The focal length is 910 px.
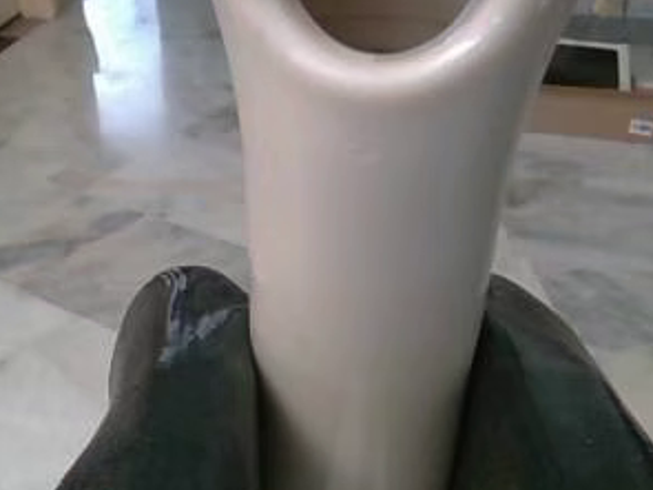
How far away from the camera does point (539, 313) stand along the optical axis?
0.10 metres

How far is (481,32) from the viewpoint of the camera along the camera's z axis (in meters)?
0.06

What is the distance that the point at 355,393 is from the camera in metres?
0.08

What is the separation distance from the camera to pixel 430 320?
2.88 inches

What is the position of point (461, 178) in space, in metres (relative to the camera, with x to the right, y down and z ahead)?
(0.010, -0.005, 0.068)

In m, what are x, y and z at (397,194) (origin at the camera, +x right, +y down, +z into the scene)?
(0.005, -0.004, 0.066)

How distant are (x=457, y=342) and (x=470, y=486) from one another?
0.01 metres

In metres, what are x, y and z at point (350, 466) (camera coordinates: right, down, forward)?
(0.002, 0.020, 0.082)

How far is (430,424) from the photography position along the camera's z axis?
0.08m

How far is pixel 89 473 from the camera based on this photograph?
66 millimetres

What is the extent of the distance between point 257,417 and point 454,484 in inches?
0.86

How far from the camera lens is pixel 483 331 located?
0.283 ft

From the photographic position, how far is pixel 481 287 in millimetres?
78

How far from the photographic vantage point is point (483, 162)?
0.07 m
